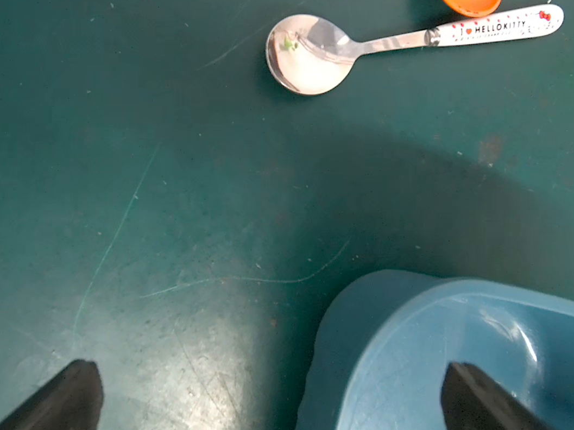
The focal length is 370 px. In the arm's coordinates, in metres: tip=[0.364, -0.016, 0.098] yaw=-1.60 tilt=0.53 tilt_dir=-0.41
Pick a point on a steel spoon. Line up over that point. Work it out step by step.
Steel spoon: at (312, 54)
Where the gripper would land: (236, 292)
Error right in the picture ≈ 0.034 m
Error up in the picture ≈ 0.106 m
Picture right, in the arm's axes = (cos(yaw), sin(yaw)) = (cos(-1.60), sin(-1.60)) = (-0.029, -1.000)
Picture up, in the arm's axes = (-sin(yaw), cos(yaw)) = (1.000, -0.029)
Move = error right × picture right + error up × picture up = 0.034 × (-0.029, -1.000) + 0.106 × (1.000, -0.029) = (0.105, -0.037) m
Goal = tip + move = (0.364, -0.016) + (0.105, -0.037) = (0.469, -0.053) m
Length of the move = √(0.105² + (-0.037)²) = 0.111 m
Lined up before the move (within 0.02 m)? 0.111 ≥ 0.02, so no
